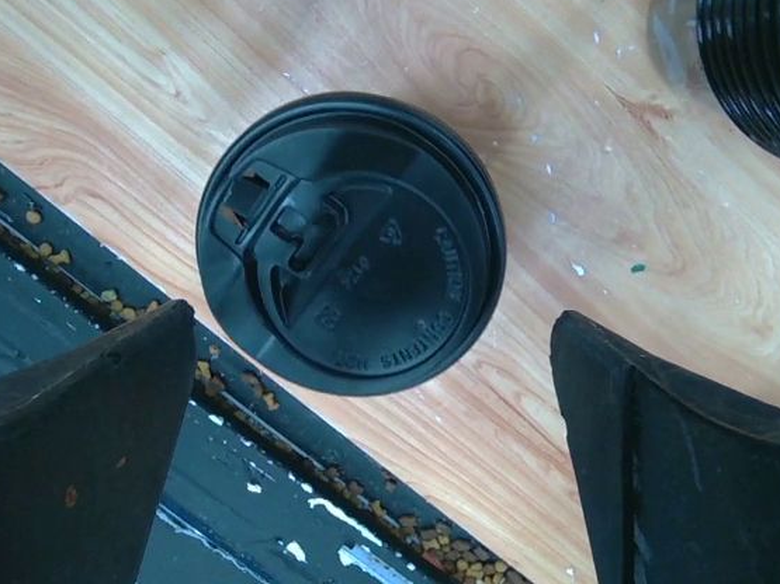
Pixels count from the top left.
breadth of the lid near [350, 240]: 8.5 centimeters.
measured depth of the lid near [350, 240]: 16.3 centimeters.
